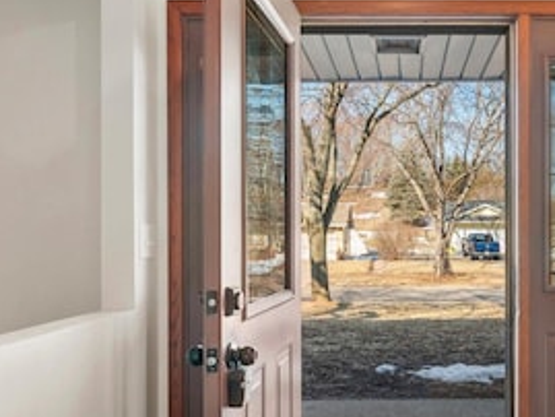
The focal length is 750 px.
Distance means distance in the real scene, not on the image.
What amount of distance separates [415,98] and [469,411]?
2425 millimetres

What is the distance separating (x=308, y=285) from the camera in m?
6.18

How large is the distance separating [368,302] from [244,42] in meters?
4.18

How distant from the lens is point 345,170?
5.93 meters

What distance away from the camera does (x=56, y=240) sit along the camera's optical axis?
3.04 m

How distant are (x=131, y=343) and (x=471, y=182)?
3.57m

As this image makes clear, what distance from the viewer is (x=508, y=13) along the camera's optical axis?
3.02 meters

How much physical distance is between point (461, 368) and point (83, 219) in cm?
388

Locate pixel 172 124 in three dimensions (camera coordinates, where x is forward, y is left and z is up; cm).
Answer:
(320, 41, 34)

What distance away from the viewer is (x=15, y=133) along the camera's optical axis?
3083 millimetres

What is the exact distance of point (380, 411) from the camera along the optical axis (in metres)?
5.41

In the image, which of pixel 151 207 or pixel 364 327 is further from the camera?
pixel 364 327

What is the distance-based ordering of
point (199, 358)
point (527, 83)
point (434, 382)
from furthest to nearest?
point (434, 382), point (527, 83), point (199, 358)

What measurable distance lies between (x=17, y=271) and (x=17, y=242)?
0.11m

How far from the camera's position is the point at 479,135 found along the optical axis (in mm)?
5712

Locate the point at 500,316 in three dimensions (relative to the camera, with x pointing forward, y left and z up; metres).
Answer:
(6.06, -1.88, -0.92)

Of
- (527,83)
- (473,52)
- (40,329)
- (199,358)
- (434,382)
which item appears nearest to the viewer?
(199,358)

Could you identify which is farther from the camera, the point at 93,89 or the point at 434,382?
the point at 434,382

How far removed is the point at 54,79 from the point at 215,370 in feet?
5.27

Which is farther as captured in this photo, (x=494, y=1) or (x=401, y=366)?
(x=401, y=366)

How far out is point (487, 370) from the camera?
19.2ft

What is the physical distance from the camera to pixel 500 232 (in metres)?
5.96

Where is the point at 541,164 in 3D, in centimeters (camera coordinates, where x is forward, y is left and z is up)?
(296, -109, 19)
